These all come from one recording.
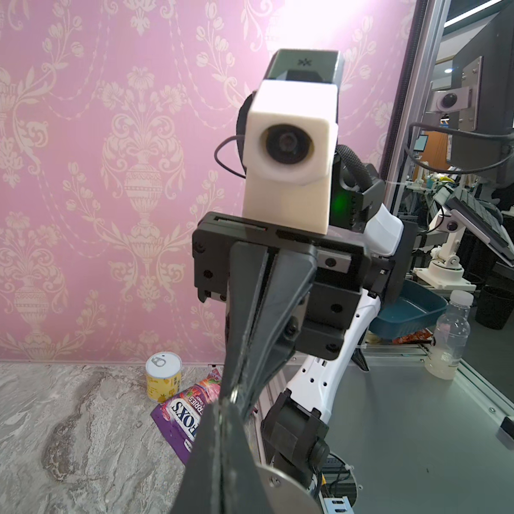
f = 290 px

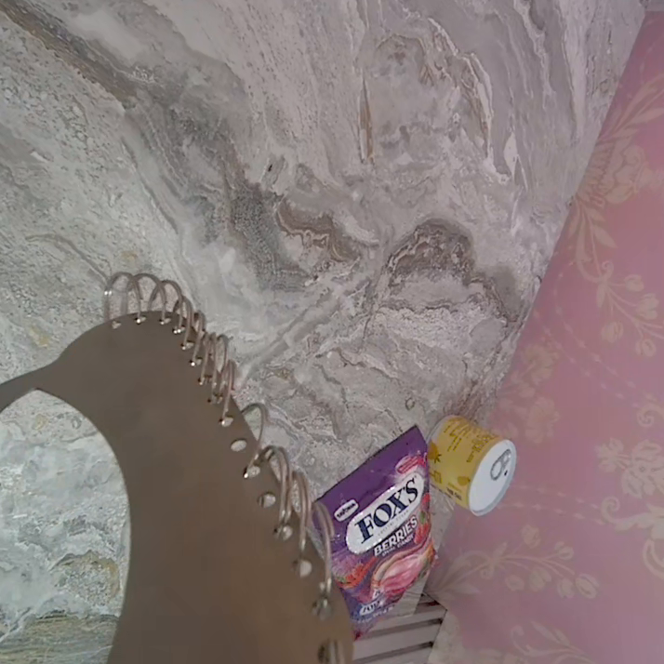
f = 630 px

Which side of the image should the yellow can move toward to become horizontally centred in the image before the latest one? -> Right.
